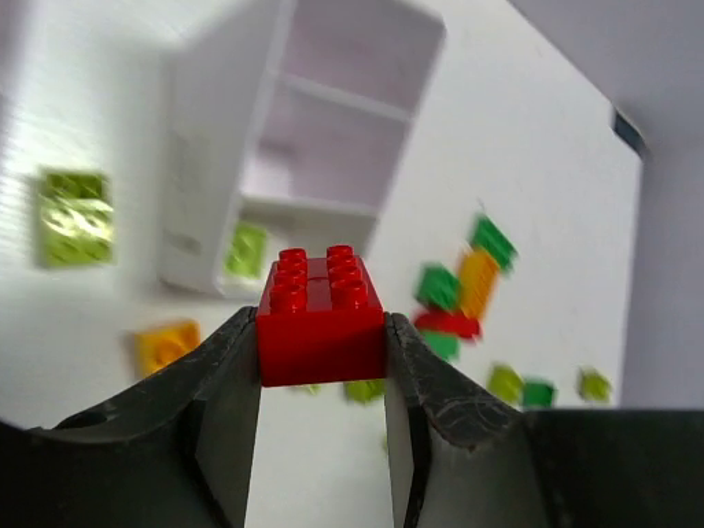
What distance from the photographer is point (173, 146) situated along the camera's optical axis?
0.307 m

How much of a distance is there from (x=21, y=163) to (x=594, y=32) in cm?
57.7

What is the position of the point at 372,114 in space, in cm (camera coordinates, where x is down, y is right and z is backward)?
(-7.8, 1.1, -28.2)

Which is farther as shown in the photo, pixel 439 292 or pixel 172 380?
pixel 439 292

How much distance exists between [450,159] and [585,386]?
37.4 centimetres

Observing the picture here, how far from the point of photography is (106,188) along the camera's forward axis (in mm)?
276

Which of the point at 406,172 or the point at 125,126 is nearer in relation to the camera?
the point at 125,126

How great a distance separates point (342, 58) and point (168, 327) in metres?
0.181

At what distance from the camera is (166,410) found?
0.079m

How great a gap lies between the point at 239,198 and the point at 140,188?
9.2 cm

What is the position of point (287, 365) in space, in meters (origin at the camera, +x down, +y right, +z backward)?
(0.026, -0.016, -0.137)

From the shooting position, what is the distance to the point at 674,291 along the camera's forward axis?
79.8 centimetres

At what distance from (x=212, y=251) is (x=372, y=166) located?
10.7cm

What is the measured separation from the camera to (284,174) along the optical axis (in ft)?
1.217

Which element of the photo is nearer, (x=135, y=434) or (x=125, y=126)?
(x=135, y=434)

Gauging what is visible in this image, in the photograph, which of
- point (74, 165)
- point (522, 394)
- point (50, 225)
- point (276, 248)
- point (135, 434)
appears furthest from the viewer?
point (522, 394)

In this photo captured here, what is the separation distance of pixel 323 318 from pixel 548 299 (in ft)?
1.790

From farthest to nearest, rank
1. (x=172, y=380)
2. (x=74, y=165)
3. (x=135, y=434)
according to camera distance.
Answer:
(x=74, y=165), (x=172, y=380), (x=135, y=434)

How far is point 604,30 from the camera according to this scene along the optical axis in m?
0.584

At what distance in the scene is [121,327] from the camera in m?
0.302

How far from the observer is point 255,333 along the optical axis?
0.130m

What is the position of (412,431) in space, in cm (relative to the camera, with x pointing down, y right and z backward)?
(2.5, 0.9, -8.2)

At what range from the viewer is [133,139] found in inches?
11.96
